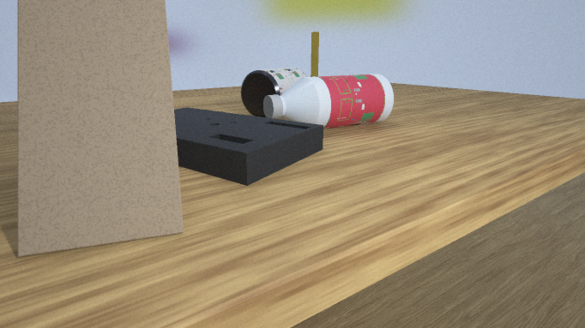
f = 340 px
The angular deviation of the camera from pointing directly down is 71°.
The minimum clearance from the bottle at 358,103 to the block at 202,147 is 1.5 cm.
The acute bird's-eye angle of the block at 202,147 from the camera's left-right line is 33°.
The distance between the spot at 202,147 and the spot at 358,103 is 23.1 cm.
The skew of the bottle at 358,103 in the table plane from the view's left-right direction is 29°.
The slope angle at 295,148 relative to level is 90°.
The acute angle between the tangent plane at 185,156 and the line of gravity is 0°.
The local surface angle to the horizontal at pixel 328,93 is 62°.
